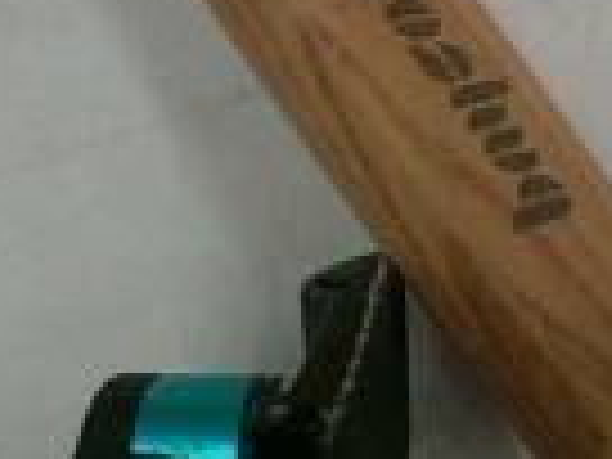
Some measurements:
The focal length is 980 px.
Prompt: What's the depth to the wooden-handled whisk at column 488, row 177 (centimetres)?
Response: 9

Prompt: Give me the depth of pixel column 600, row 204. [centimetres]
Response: 8

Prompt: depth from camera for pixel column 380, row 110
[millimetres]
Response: 96

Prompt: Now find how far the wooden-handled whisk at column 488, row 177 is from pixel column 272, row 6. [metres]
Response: 0.03

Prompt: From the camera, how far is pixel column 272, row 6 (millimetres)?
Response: 101

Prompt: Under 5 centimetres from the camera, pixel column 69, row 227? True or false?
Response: false

